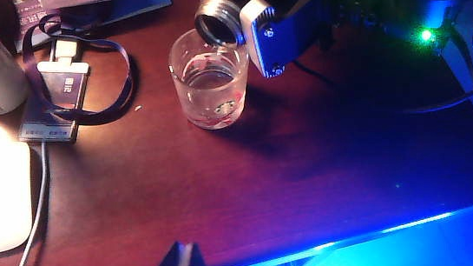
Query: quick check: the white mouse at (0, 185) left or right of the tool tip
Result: left
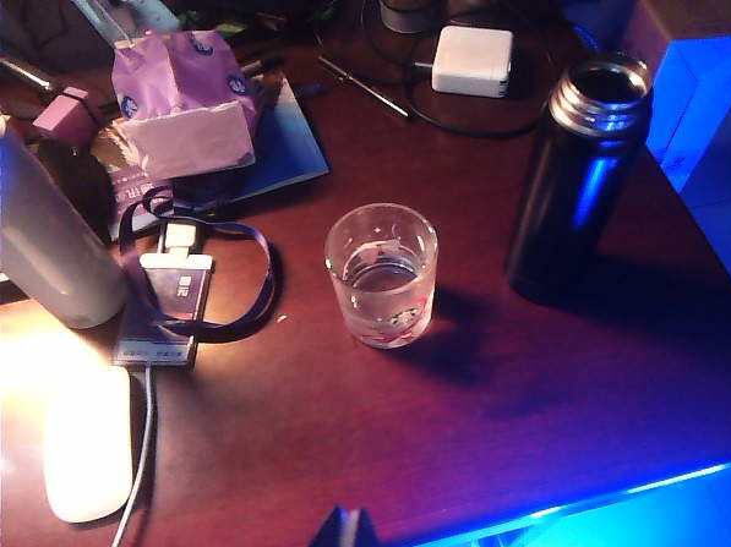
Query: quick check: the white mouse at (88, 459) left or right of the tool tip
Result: left
